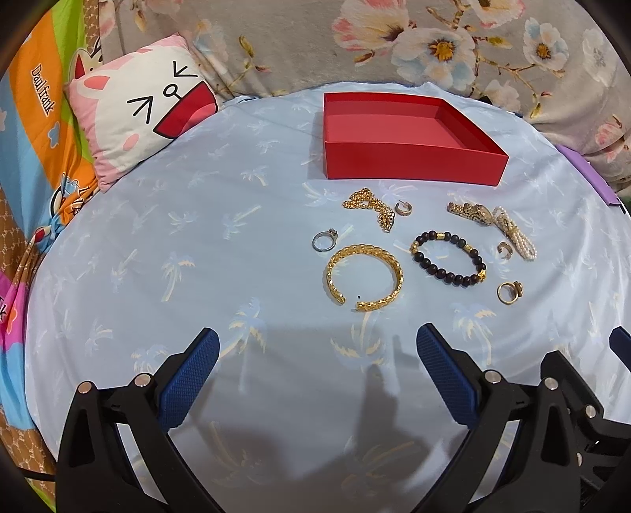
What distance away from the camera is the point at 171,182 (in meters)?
0.317

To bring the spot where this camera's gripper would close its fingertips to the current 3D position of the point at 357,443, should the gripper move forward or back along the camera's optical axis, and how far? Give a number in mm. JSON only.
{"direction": "back", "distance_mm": 21}

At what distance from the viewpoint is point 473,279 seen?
0.166 metres

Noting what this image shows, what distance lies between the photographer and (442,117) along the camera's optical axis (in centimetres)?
37.8

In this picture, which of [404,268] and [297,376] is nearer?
[297,376]

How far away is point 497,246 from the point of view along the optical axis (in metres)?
0.192

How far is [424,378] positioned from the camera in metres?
0.130

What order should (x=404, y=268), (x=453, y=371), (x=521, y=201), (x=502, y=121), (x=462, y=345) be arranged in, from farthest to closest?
(x=502, y=121)
(x=521, y=201)
(x=404, y=268)
(x=462, y=345)
(x=453, y=371)

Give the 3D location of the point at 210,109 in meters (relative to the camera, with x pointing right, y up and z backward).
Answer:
(-0.253, 0.354, -0.467)

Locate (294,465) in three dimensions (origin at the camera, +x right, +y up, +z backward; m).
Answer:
(-0.013, -0.123, -0.103)

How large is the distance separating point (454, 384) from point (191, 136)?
579 mm

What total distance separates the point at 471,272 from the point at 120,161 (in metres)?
0.610

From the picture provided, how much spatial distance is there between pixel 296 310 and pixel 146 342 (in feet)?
0.436

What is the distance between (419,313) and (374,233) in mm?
84

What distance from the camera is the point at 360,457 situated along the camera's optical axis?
0.104 metres

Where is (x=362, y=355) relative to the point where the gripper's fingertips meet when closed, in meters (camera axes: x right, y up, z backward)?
(0.030, -0.029, -0.016)

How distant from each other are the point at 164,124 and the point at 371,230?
49.3 cm

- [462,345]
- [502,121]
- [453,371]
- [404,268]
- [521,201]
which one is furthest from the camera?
[502,121]

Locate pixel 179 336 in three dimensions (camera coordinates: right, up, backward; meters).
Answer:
(-0.107, -0.063, -0.162)

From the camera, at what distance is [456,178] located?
0.255 meters

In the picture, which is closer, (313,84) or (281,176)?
(281,176)

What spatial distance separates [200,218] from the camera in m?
0.249

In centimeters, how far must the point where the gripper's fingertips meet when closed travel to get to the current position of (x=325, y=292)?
5.1

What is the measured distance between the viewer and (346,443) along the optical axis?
11.1cm

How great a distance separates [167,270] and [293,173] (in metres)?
0.186

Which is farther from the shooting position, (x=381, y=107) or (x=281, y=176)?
(x=381, y=107)

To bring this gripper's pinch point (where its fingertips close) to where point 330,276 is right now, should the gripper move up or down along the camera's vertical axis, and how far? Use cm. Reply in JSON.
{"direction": "up", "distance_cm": 2.0}
